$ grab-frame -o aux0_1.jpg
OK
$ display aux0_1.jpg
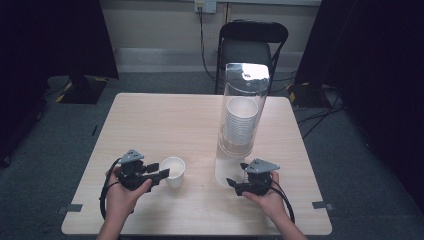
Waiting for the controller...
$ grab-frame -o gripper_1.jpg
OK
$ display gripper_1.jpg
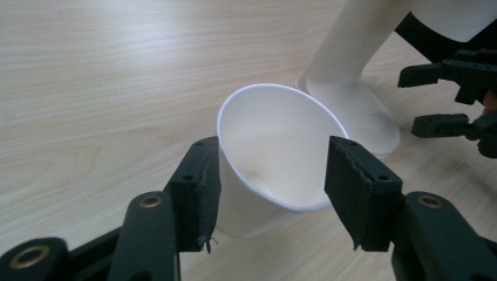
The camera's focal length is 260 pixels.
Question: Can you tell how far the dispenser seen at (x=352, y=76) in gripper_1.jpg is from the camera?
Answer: 13 inches

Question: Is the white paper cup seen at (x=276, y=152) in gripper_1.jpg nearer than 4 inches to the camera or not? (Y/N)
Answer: N

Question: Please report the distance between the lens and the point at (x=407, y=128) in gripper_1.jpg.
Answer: 13 inches

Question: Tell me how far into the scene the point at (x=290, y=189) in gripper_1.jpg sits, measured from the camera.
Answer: 7 inches

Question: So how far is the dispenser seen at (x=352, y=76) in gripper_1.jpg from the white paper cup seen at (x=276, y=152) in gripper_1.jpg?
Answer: 8 inches

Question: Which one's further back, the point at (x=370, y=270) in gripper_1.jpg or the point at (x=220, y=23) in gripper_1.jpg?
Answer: the point at (x=220, y=23) in gripper_1.jpg

